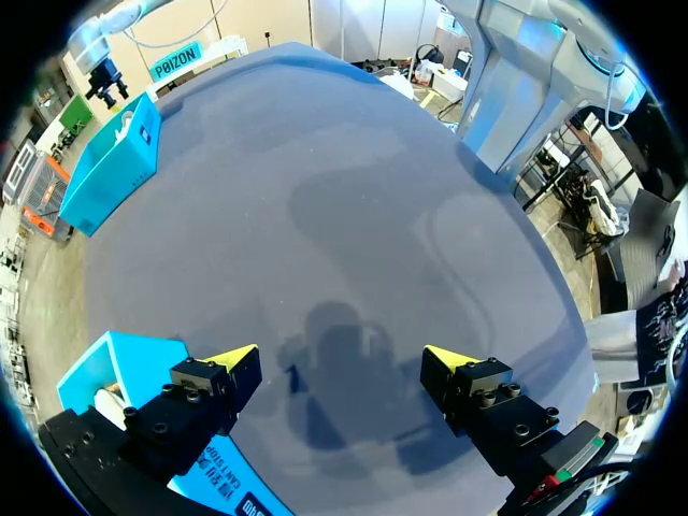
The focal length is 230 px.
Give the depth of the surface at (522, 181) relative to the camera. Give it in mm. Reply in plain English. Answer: It's about 1350 mm away.
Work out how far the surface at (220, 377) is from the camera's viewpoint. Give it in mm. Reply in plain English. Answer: Its depth is about 69 mm.
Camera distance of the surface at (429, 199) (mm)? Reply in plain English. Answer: Depth: 343 mm.
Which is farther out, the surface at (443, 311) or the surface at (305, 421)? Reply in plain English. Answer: The surface at (443, 311), it's more distant.
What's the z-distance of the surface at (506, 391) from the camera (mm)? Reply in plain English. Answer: Approximately 56 mm.
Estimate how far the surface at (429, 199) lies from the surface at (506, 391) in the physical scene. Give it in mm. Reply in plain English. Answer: I'd say 335 mm.
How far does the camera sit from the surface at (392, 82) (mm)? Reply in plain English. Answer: 1442 mm or so.
